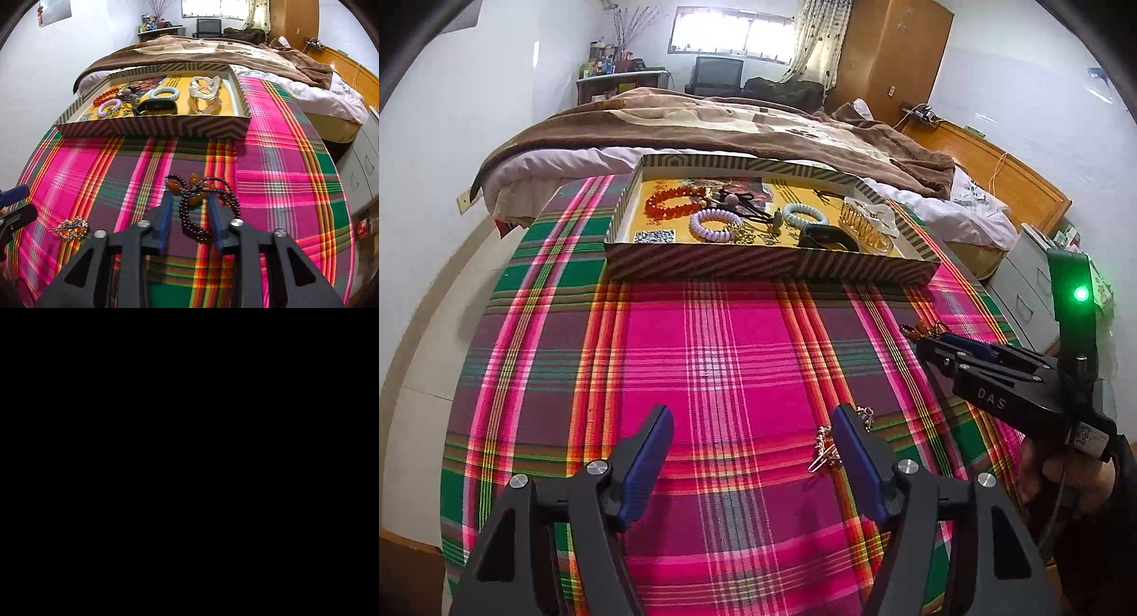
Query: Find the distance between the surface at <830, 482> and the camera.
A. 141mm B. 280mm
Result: A
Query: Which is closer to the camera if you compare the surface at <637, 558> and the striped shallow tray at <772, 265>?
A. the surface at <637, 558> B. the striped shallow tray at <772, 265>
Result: A
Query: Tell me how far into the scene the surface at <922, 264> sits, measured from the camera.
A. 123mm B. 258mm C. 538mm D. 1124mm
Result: B
